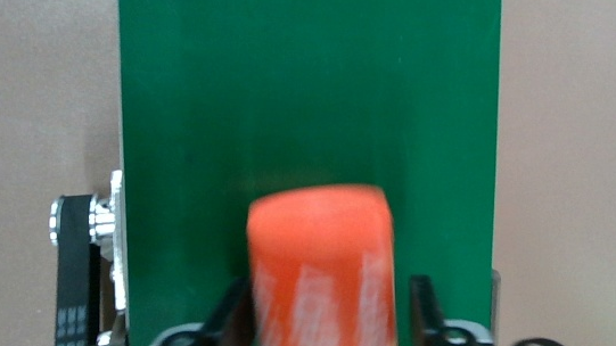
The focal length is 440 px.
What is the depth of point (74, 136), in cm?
19.9
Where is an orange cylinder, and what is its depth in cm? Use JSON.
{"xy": [320, 240], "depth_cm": 11.7}
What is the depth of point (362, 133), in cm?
17.1
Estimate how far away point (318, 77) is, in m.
0.16
